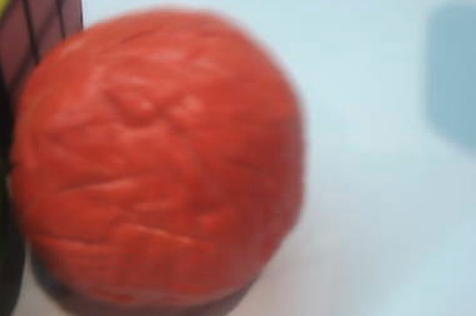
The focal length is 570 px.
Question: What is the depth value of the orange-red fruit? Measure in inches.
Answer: 4.4

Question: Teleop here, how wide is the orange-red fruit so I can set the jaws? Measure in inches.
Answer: 2.5

